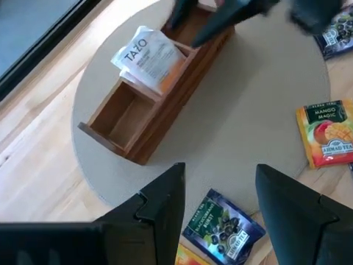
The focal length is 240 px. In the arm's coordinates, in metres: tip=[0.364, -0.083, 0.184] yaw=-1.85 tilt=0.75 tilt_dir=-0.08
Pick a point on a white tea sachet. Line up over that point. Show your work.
White tea sachet: at (145, 57)
Where the gripper would land: (240, 209)
Error right in the picture ≈ -0.108 m
Error up in the picture ≈ 0.181 m
Picture right, in the arm's axes = (cos(yaw), sin(yaw)) = (cos(-1.85), sin(-1.85)) = (-0.276, -0.961)
Picture up, in the arm's axes = (-sin(yaw), cos(yaw)) = (0.961, -0.276)
Move = error right × picture right + error up × picture up = -0.108 × (-0.276, -0.961) + 0.181 × (0.961, -0.276) = (0.204, 0.054) m
Target = tip + move = (0.364, -0.083) + (0.204, 0.054) = (0.568, -0.029) m
Distance to move = √(0.204² + 0.054²) = 0.211 m
Lined up already (within 0.02 m)? 0.211 ≥ 0.02, so no
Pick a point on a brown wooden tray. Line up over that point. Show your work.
Brown wooden tray: at (150, 118)
Where the gripper would land: (240, 209)
Error right in the picture ≈ -0.101 m
Error up in the picture ≈ 0.104 m
Picture right, in the arm's axes = (cos(yaw), sin(yaw)) = (cos(-1.85), sin(-1.85)) = (-0.276, -0.961)
Picture up, in the arm's axes = (-sin(yaw), cos(yaw)) = (0.961, -0.276)
Move = error right × picture right + error up × picture up = -0.101 × (-0.276, -0.961) + 0.104 × (0.961, -0.276) = (0.128, 0.068) m
Target = tip + move = (0.364, -0.083) + (0.128, 0.068) = (0.492, -0.015) m
Distance to move = √(0.128² + 0.068²) = 0.145 m
Lined up already (within 0.02 m)? 0.145 ≥ 0.02, so no
